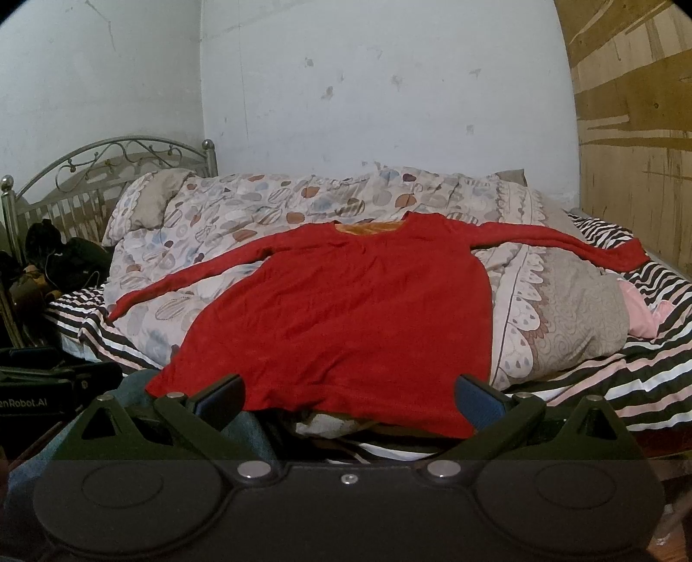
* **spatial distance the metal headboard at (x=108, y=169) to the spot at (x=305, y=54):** 1338 millimetres
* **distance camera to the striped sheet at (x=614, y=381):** 253 millimetres
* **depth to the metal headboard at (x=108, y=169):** 1285 millimetres
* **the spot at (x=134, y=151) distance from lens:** 1425 millimetres
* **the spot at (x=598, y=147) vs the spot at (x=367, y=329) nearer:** the spot at (x=367, y=329)
